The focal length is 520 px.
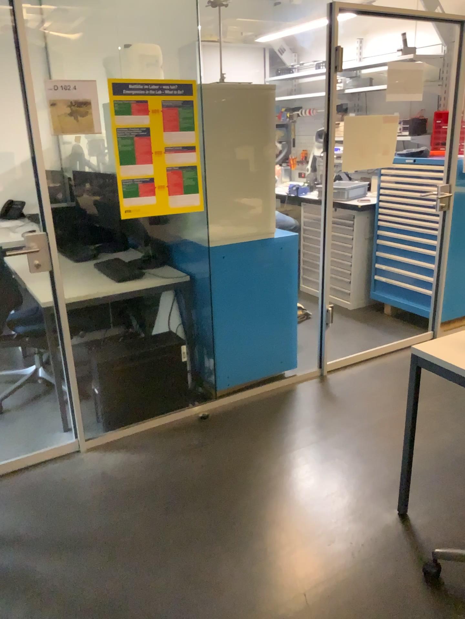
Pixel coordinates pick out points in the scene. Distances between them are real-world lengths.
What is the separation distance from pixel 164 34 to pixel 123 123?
42cm

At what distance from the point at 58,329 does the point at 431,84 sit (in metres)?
3.48

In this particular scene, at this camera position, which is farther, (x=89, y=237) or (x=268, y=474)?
(x=89, y=237)

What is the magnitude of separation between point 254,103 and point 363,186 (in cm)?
189

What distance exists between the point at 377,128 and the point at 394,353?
1.47m

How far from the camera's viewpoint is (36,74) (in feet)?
6.79

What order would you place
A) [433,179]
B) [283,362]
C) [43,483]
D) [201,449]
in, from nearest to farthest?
[43,483] < [201,449] < [283,362] < [433,179]

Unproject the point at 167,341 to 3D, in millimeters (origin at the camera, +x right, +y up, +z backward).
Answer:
(-346, -206, -2791)

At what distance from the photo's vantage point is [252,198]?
276cm

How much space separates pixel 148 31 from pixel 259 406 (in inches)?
77.3

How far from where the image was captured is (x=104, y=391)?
2676mm

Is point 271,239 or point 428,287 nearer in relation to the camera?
point 271,239

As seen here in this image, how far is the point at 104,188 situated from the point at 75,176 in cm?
14

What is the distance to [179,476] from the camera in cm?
236

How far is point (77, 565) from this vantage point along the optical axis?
189cm

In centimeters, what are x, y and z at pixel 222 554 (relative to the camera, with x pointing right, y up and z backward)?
(-3, -93, -192)

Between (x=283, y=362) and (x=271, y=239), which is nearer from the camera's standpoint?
(x=271, y=239)

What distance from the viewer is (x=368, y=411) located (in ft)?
9.34

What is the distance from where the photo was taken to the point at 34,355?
139 inches

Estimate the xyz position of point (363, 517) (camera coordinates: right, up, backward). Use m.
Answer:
(0.53, -0.86, -2.07)

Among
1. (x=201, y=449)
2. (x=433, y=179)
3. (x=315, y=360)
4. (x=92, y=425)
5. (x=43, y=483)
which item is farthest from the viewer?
(x=433, y=179)

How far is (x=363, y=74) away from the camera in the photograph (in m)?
4.37

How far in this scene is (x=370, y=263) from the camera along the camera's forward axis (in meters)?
4.33
